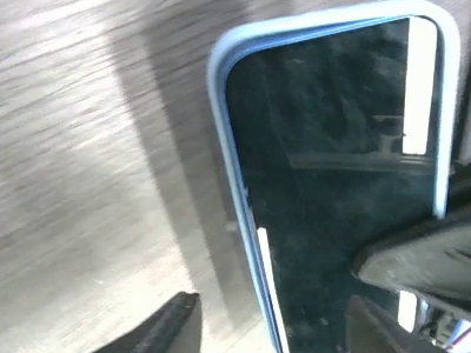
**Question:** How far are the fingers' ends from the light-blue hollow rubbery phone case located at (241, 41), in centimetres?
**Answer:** 7.7 centimetres.

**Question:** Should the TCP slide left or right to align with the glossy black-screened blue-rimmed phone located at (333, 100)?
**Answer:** Right.

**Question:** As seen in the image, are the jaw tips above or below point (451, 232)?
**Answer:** Below.

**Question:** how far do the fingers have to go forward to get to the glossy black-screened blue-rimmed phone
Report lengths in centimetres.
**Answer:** 4.0 centimetres.

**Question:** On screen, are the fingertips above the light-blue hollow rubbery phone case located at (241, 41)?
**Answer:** No.

